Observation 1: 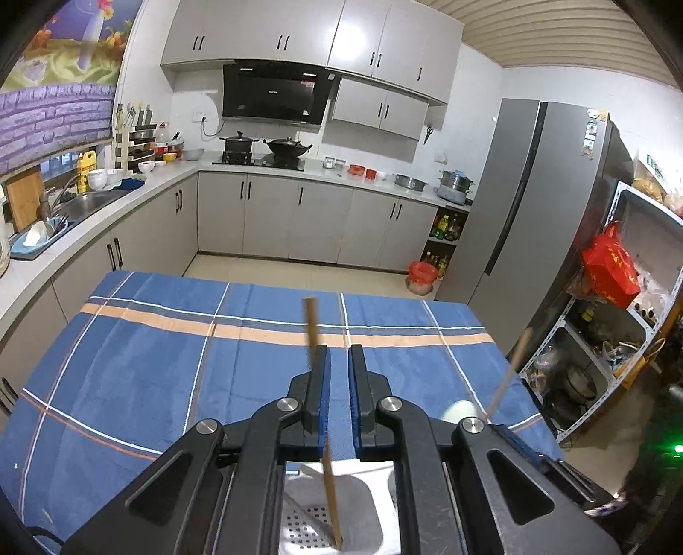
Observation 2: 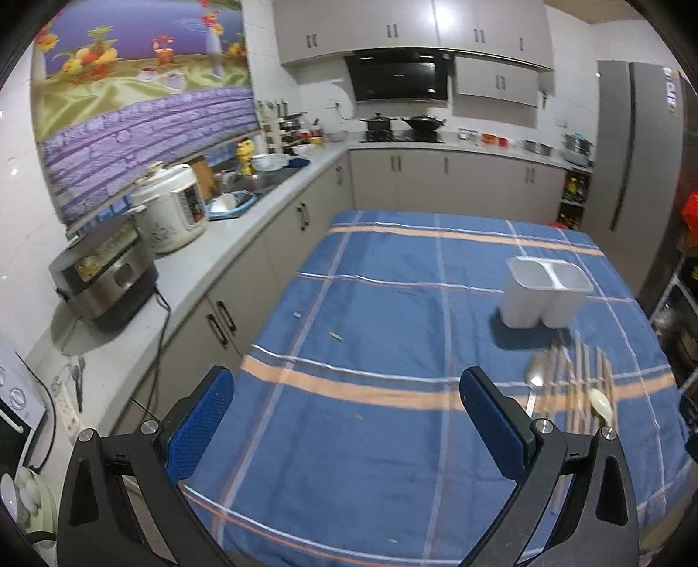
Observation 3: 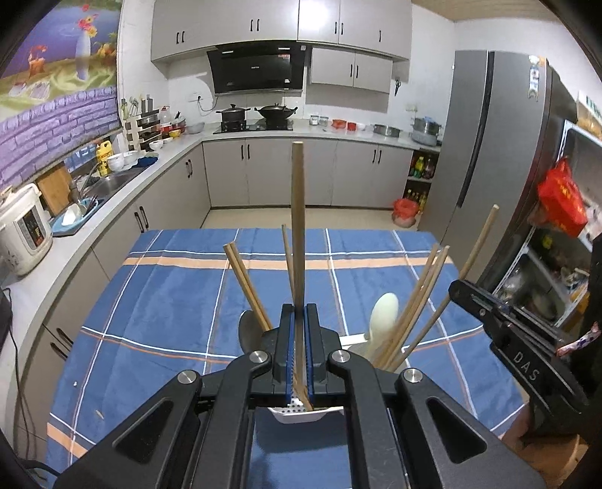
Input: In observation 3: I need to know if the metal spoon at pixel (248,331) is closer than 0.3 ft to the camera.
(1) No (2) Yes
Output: 1
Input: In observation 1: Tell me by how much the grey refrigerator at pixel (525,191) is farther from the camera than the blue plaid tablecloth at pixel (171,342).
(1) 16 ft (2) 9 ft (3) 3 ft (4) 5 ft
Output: 3
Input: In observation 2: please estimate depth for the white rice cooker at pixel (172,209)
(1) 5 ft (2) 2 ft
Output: 2
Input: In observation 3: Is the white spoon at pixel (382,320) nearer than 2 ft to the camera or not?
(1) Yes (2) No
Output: 1
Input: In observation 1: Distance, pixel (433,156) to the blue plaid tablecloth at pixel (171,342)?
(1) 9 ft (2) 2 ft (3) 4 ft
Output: 1
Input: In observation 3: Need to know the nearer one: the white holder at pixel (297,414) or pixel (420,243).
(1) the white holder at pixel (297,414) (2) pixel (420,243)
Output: 1
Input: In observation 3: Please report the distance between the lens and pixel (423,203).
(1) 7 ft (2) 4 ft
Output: 1
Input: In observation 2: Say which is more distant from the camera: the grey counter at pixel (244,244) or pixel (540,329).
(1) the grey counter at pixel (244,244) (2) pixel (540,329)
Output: 1
